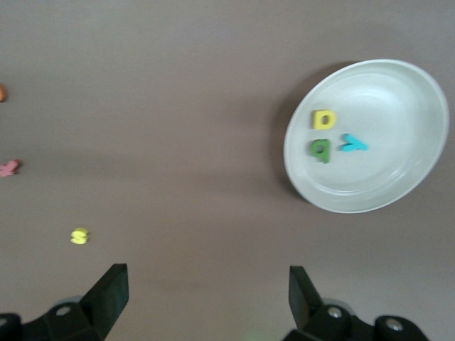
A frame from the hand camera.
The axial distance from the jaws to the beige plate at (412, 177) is two hundred one millimetres.
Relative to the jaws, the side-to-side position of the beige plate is two hundred fifty-seven millimetres right.
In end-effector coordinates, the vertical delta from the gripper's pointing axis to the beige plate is twenty-eight millimetres up.
